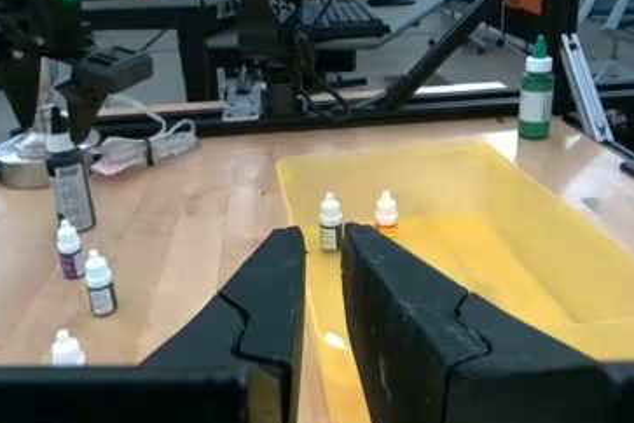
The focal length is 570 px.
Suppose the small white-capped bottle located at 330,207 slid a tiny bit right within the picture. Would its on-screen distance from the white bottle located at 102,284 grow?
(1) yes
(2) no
(1)
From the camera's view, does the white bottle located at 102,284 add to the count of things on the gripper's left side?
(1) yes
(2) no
(1)
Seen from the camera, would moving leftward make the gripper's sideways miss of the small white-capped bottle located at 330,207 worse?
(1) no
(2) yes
(2)
